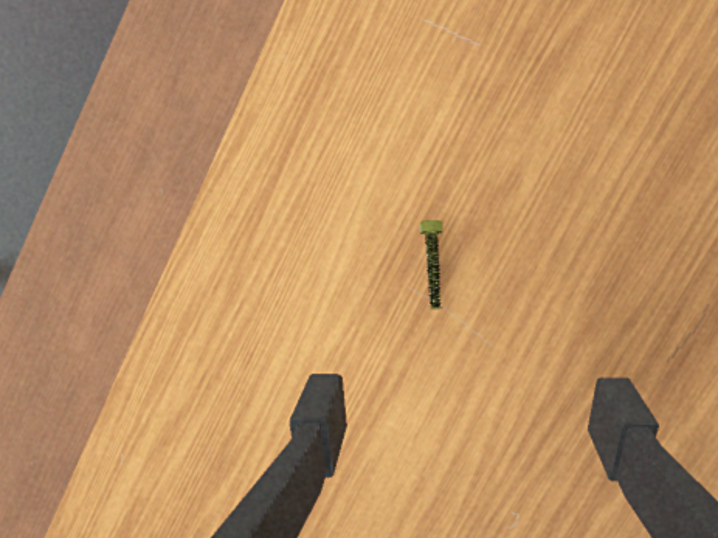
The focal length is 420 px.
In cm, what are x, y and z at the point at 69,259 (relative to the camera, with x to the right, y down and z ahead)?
(-19.8, -0.8, 34.3)

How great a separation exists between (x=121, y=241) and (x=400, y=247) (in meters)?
0.208

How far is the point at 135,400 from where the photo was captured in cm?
28.7

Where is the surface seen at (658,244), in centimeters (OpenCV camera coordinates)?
(10.6, -0.9, 13.0)

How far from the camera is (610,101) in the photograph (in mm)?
142

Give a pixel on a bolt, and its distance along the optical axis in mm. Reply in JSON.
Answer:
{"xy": [433, 259], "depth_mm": 172}

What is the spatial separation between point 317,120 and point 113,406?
220mm

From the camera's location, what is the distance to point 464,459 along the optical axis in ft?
0.545

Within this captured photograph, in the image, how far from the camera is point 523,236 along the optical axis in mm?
158

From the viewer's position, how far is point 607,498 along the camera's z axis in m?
0.135

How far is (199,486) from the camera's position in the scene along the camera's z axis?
25.0 cm

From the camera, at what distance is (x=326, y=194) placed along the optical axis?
216mm

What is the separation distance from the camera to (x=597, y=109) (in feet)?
0.473
